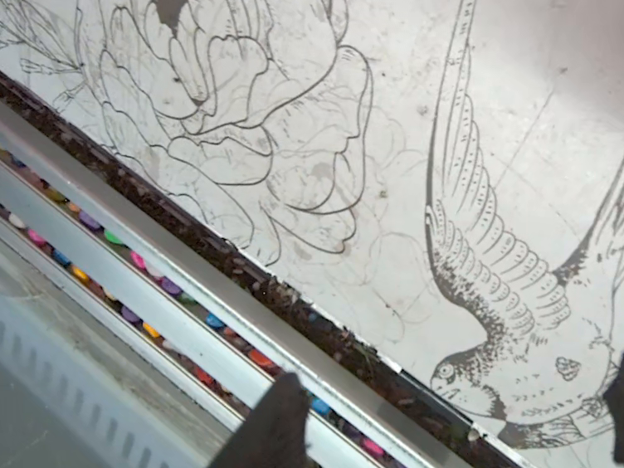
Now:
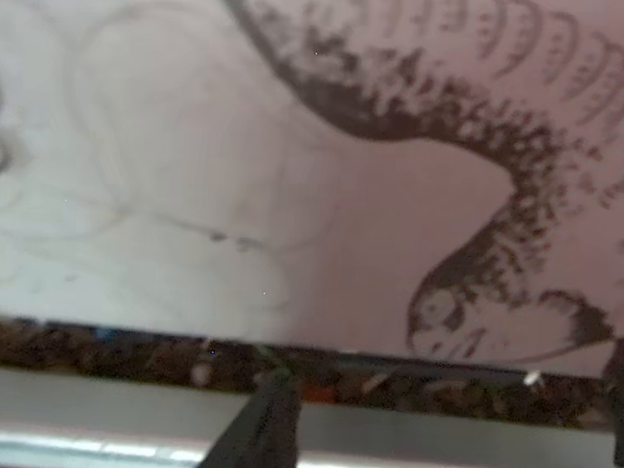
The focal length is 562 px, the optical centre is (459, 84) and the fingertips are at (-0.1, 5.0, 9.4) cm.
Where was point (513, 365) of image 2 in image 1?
[464, 412]
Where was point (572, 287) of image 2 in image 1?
[496, 388]
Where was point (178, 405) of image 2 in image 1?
[330, 364]
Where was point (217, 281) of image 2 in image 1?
[379, 321]
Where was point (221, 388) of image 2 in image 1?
[346, 368]
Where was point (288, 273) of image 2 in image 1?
[403, 330]
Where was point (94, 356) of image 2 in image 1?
[303, 324]
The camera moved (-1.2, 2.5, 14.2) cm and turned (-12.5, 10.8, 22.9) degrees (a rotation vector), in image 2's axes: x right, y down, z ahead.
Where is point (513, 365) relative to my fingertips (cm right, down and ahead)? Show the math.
In image 1: (464, 412)
Lens distortion: small, but non-square pixels can throw off triangulation
Depth ≈ 8.5 cm
Right of the camera ≈ 0.8 cm
Down from the camera ≈ 4.0 cm
Offset = (right, down, depth) − fingertips = (0.8, 4.0, 8.5) − (-0.1, 5.0, 9.4) = (0.9, -1.0, -0.9) cm
Between the fingers? maybe
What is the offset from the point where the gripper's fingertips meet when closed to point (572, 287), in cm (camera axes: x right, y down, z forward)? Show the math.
In image 1: (496, 388)
Lens distortion: small, but non-square pixels can throw off triangulation
Depth ≈ 7.7 cm
Right of the camera ≈ 1.6 cm
Down from the camera ≈ 2.6 cm
Offset = (right, down, depth) − fingertips = (1.6, 2.6, 7.7) − (-0.1, 5.0, 9.4) = (1.7, -2.4, -1.7) cm
Between the fingers? no
